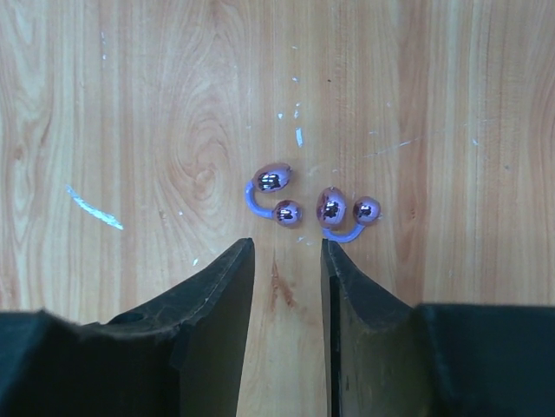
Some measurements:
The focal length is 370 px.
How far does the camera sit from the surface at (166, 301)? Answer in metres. 0.088
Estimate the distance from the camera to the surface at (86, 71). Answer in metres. 0.182
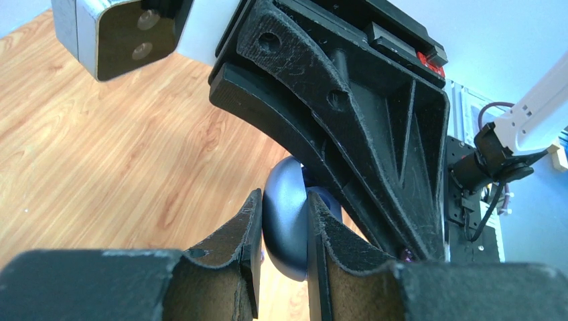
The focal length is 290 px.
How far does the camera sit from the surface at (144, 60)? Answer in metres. 0.125
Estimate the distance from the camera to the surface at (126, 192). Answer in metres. 0.366
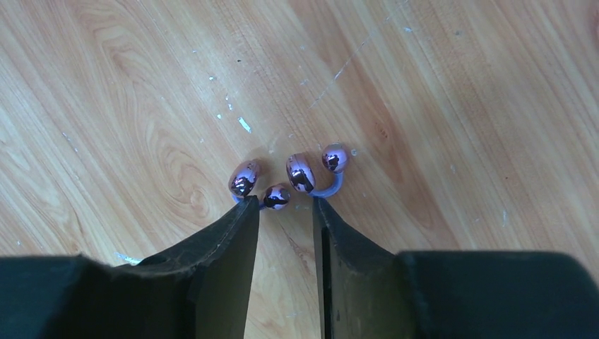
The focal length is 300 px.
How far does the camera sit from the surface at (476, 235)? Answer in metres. 0.143
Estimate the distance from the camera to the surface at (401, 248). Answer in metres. 0.151
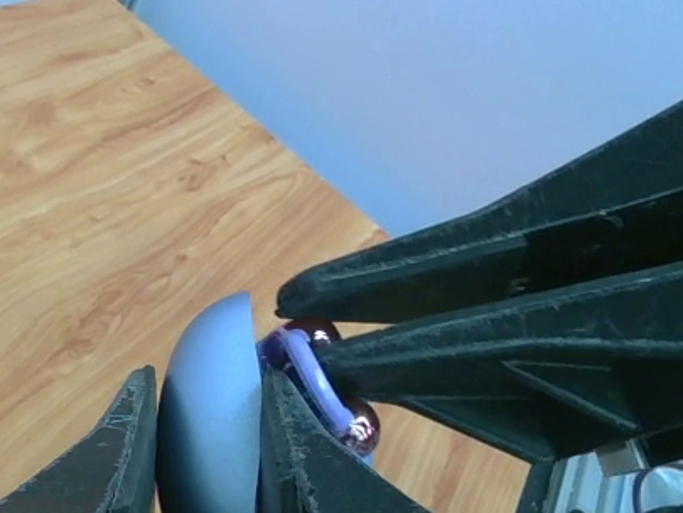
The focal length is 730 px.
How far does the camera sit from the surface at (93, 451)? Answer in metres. 0.094
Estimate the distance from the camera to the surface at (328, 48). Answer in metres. 0.836
